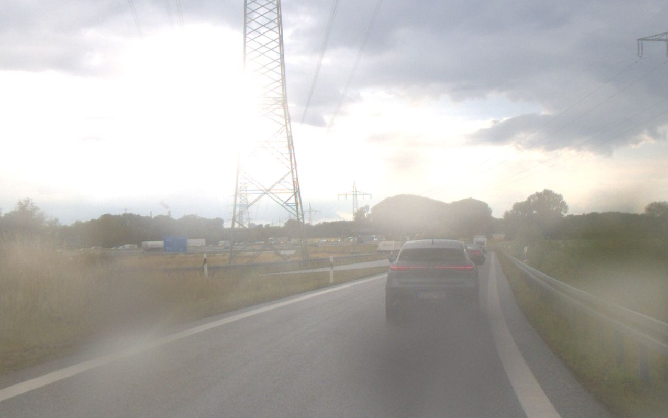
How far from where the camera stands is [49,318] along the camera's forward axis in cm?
1750

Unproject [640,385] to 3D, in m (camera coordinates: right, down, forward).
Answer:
(3.14, 1.72, 8.54)

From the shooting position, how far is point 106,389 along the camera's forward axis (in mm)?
8546

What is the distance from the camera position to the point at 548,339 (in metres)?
13.4

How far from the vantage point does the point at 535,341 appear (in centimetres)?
1266

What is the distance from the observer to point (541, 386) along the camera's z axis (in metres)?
8.89

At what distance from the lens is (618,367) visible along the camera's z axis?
9.61 m

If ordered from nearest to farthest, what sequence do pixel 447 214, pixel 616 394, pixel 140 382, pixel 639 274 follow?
pixel 616 394
pixel 140 382
pixel 447 214
pixel 639 274

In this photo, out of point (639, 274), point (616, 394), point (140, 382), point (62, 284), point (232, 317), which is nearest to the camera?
point (616, 394)

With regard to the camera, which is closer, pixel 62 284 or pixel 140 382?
pixel 140 382

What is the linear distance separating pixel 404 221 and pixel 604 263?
11.7 meters

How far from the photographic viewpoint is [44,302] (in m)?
18.7

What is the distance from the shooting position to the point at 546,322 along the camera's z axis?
14457mm

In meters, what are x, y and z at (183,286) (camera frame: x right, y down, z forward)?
(-4.97, 2.44, 28.11)

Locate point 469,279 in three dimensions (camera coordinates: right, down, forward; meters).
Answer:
(2.36, 1.16, 14.62)

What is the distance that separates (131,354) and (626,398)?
20.6 feet

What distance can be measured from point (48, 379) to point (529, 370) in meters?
5.40

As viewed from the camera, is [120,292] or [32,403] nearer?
[32,403]

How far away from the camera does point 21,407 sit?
7.59 metres

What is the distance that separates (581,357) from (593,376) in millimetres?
1315

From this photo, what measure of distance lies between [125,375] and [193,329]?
17.3 feet

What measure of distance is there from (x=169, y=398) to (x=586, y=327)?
23.9 ft
